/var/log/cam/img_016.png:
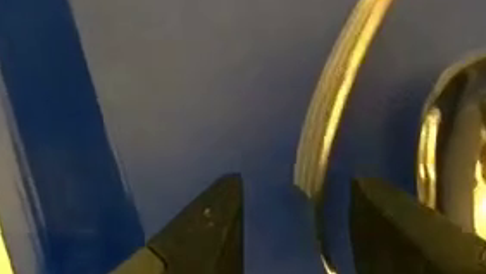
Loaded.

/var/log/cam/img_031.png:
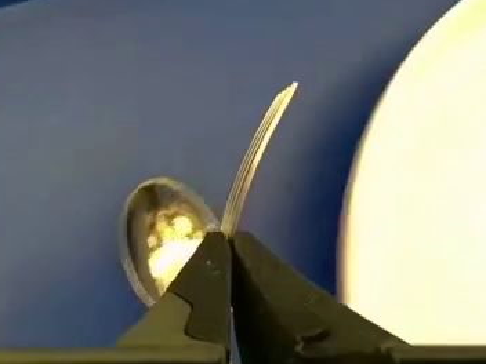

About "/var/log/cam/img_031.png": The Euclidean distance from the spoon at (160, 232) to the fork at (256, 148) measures 0.059 m.
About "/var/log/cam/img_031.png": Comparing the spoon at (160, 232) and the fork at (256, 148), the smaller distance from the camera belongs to the spoon.
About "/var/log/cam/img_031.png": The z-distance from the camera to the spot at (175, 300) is 0.070 m.
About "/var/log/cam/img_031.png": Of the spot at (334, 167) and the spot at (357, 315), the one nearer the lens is the spot at (357, 315).
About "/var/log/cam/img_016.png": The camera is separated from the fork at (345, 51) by 0.129 m.
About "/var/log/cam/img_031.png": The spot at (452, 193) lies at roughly 0.191 m from the camera.
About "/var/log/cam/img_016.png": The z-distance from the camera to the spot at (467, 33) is 0.128 m.
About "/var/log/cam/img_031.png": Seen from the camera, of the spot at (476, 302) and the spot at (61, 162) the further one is the spot at (476, 302).
